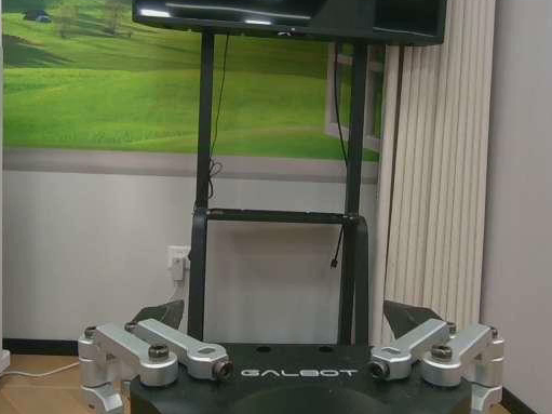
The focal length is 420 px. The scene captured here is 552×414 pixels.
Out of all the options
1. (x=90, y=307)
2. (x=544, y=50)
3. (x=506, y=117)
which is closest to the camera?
(x=544, y=50)

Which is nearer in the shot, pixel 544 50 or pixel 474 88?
pixel 544 50

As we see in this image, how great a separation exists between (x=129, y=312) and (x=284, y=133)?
89.1 centimetres

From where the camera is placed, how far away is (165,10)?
4.114 feet

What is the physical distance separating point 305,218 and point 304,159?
330 mm

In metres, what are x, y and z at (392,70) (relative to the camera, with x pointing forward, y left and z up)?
(1.457, -0.398, 0.465)

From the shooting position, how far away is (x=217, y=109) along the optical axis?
1538 millimetres

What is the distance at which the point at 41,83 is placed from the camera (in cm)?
148.5

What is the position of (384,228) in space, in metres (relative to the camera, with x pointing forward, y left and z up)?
(1.491, -0.377, -0.076)

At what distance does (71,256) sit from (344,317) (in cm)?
102.6

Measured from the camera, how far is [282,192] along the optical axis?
1.583 meters

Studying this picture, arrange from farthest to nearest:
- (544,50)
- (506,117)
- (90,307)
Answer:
(90,307) → (506,117) → (544,50)

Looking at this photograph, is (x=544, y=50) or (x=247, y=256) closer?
(x=544, y=50)

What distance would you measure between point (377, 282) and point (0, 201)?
1256 mm

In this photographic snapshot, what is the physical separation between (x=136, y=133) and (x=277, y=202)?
0.572m

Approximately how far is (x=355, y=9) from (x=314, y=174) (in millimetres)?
569

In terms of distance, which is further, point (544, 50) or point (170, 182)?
point (170, 182)

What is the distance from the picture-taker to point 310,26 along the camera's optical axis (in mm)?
1313

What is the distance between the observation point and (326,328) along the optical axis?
1.637m

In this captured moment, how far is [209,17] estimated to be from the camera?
50.12 inches

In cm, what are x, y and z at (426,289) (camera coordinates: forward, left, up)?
(150.5, -53.0, -29.1)

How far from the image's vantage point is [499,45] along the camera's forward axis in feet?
4.836

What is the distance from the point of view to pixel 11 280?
1537 millimetres
